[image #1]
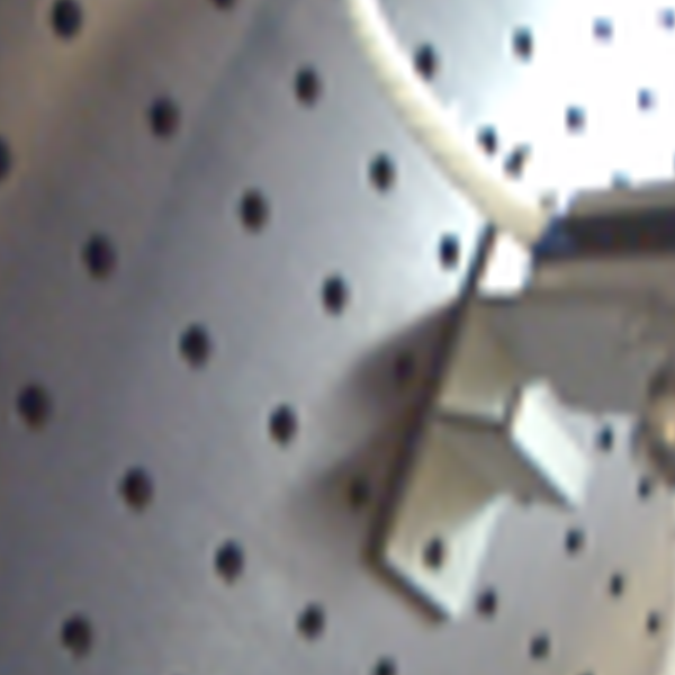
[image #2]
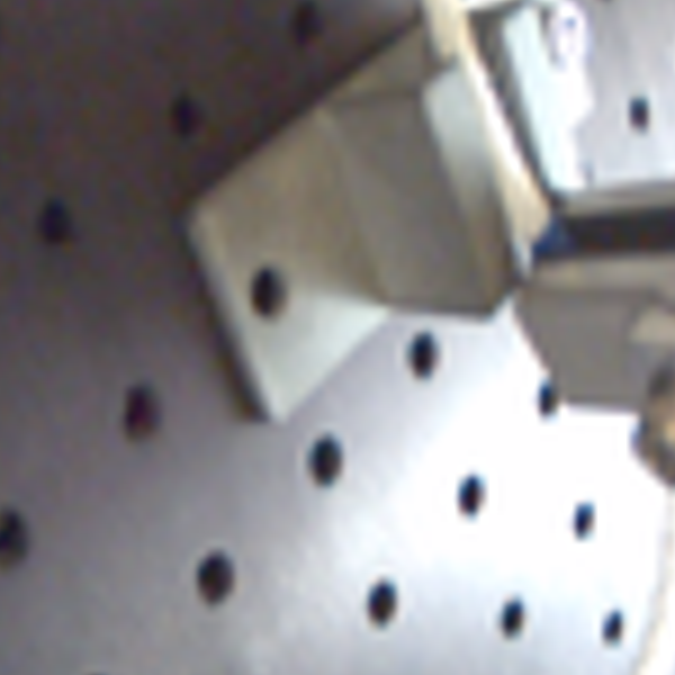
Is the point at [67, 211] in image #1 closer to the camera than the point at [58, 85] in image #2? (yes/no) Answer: No
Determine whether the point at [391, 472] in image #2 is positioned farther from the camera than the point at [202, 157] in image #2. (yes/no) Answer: Yes
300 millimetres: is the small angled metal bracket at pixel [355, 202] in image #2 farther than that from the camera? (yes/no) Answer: No
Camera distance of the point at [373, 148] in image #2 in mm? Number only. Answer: 145
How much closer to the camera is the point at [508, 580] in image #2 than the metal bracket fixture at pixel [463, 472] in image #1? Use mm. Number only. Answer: 40
